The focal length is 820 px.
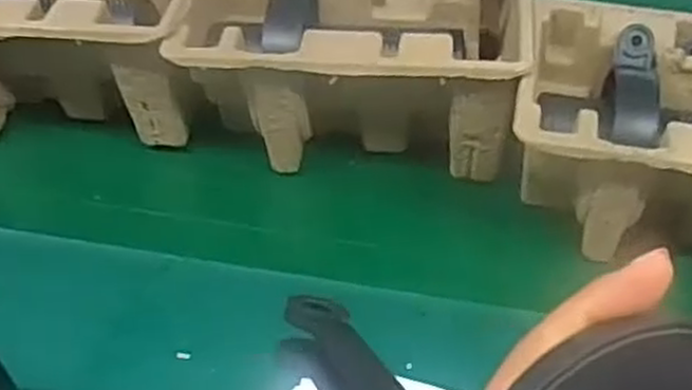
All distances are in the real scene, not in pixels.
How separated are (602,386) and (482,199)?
351 mm

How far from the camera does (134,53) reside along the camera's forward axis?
1.734ft

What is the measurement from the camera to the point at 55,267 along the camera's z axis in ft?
1.74

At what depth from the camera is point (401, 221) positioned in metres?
0.61

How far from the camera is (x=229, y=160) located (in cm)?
61.9

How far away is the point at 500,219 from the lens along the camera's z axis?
585 millimetres

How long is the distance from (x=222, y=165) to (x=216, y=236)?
54mm

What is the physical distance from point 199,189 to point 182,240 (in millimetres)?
41

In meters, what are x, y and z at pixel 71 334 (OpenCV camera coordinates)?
(-0.160, 0.082, 0.492)

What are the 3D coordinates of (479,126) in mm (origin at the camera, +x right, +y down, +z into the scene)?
(86, -44, 527)

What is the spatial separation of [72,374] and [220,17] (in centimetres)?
26.4

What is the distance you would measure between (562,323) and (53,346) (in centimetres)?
36.2

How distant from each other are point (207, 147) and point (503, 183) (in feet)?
0.72

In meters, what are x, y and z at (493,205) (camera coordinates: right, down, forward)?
(0.107, 0.008, 0.585)

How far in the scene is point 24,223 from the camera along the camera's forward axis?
2.004ft

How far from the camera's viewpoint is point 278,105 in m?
0.53

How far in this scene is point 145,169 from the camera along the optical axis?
618 mm

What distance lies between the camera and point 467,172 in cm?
56.0
